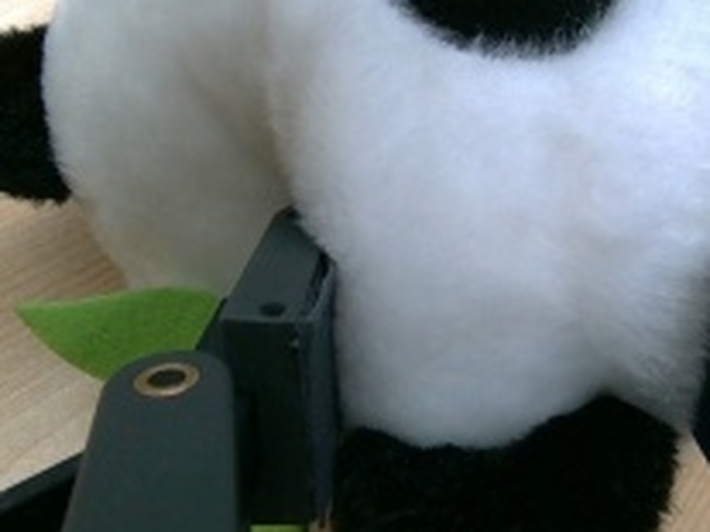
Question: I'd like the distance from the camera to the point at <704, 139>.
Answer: 8 centimetres

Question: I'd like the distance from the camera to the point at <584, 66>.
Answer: 8 centimetres

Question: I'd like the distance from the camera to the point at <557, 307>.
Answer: 8 centimetres

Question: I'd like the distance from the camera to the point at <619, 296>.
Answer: 8 centimetres

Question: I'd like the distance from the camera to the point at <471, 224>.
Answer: 8 centimetres

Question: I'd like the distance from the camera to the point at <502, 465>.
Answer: 9 centimetres

